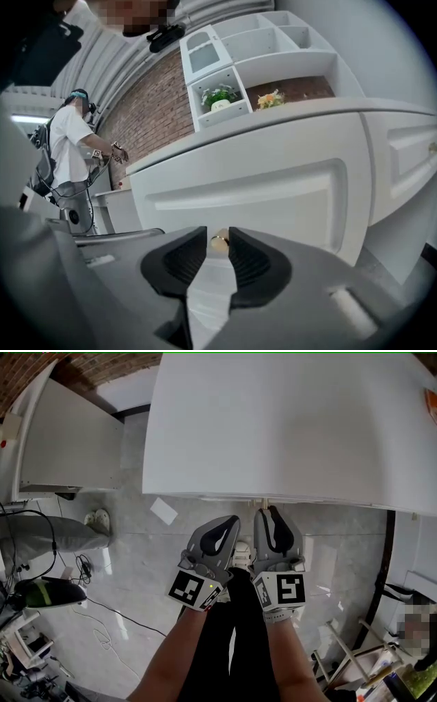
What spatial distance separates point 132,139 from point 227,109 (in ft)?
4.62

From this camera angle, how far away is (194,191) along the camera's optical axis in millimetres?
132

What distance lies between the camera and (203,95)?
0.53m

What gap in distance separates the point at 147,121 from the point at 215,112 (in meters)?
1.07

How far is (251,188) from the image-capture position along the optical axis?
0.386ft

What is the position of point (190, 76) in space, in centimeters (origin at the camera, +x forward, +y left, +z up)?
(48.6, 16.2, 58.7)

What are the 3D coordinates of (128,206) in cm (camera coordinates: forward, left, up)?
(60.4, 63.0, -22.0)

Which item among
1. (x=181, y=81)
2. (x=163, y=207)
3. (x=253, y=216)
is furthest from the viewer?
(x=181, y=81)

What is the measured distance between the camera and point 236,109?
482mm

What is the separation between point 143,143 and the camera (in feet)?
3.58

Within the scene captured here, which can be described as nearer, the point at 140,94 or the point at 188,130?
the point at 188,130

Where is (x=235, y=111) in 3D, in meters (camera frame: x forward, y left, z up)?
(0.494, -0.091, 0.324)

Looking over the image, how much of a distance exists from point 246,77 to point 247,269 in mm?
843

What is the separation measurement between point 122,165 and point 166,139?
3.476ft

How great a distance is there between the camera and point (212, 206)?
0.410 ft

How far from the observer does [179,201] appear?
5.42 inches

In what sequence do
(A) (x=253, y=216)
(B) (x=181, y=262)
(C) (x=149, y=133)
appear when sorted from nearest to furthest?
1. (B) (x=181, y=262)
2. (A) (x=253, y=216)
3. (C) (x=149, y=133)

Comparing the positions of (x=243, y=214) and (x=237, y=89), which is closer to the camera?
(x=243, y=214)

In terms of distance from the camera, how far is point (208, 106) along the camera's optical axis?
1.812 feet

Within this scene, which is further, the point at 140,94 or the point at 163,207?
the point at 140,94

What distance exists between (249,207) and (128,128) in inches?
73.31

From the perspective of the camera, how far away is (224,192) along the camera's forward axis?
0.12 meters

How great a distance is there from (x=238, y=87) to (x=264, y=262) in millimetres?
838
